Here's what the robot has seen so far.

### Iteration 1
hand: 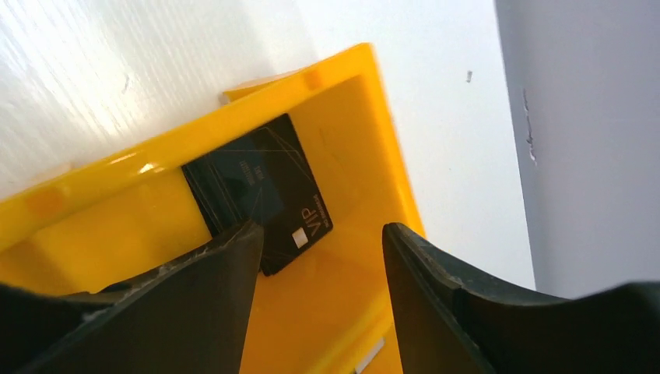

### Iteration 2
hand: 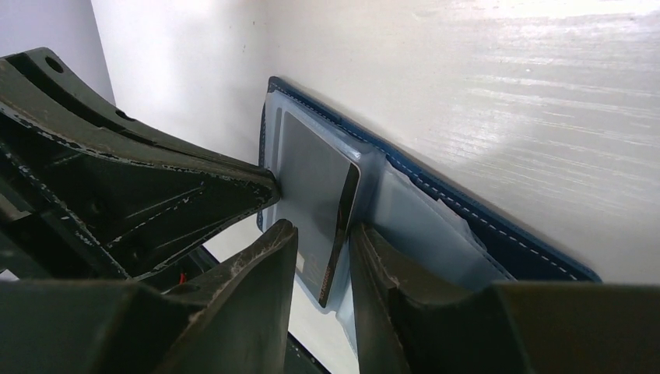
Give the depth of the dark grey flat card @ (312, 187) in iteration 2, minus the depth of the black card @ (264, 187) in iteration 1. -37 mm
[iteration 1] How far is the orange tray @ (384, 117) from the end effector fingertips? Roughly 55 mm
